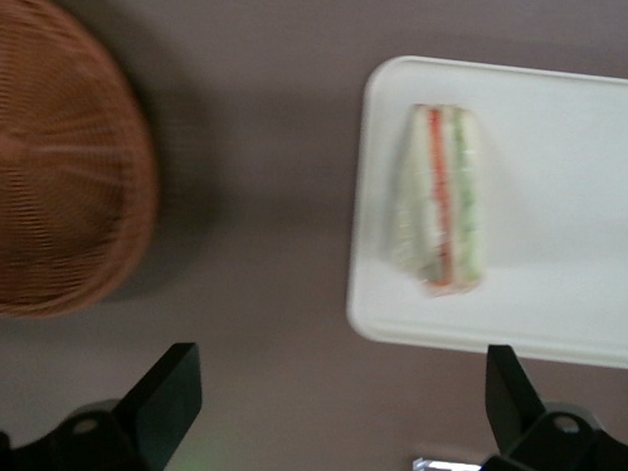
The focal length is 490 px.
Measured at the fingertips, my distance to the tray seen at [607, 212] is 33.2 cm.
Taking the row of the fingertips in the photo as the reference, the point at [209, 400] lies below it.
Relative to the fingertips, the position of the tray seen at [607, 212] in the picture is higher.
